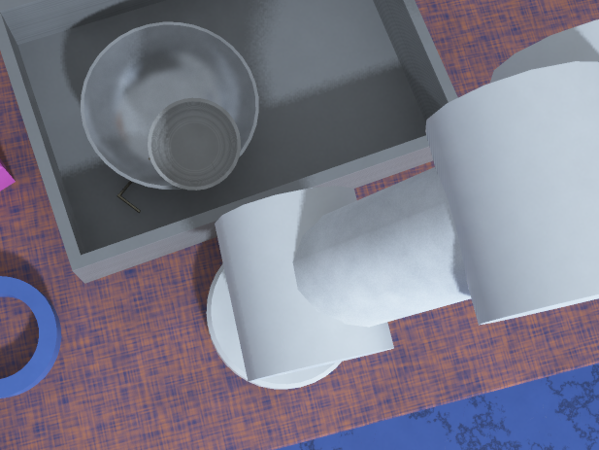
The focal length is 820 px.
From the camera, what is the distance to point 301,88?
82.7 centimetres

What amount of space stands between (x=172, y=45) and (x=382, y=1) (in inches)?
8.60

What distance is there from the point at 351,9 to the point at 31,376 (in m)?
0.480

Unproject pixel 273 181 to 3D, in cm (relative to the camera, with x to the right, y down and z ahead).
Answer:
(-2.6, -4.3, 80.3)

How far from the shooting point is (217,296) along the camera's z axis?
2.431ft

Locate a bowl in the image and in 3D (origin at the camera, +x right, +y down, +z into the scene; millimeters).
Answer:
(155, 83), at (-142, -140, 805)

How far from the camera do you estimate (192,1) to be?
834 millimetres

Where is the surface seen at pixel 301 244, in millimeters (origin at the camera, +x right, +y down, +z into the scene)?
(1, 13, 544)

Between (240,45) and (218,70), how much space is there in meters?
0.049

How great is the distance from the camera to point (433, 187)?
1.535 feet

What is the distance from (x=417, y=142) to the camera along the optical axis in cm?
75.1

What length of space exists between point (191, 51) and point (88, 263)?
23.8cm

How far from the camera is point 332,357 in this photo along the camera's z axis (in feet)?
1.748

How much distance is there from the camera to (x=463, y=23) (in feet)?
2.839

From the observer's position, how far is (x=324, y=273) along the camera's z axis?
522 millimetres
